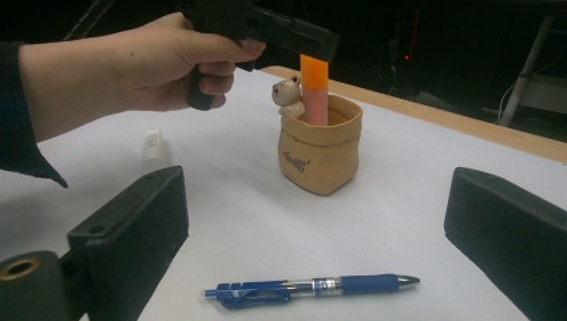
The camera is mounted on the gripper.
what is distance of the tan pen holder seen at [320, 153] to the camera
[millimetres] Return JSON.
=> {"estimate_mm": 259}
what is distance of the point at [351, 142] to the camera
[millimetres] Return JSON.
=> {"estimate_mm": 265}
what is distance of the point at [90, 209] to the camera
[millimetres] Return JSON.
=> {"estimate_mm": 285}
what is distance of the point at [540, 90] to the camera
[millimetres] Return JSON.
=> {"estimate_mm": 1330}
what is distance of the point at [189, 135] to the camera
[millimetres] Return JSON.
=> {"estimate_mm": 407}
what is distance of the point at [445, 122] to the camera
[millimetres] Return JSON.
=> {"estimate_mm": 444}
